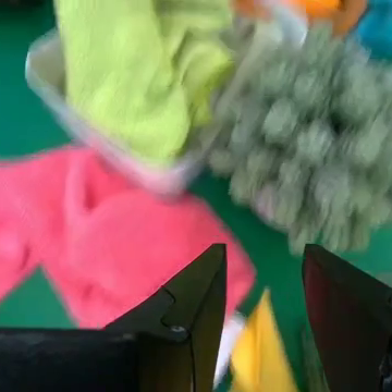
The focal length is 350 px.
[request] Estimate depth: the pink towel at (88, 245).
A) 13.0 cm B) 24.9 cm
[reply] B) 24.9 cm
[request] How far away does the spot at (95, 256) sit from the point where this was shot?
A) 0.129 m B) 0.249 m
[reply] B) 0.249 m
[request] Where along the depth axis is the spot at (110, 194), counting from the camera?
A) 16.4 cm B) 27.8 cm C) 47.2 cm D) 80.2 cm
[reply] B) 27.8 cm
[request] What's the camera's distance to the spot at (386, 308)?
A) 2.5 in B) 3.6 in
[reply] A) 2.5 in
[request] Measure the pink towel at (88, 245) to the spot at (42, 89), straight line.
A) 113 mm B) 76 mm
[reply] A) 113 mm
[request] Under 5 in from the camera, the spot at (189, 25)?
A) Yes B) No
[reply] B) No
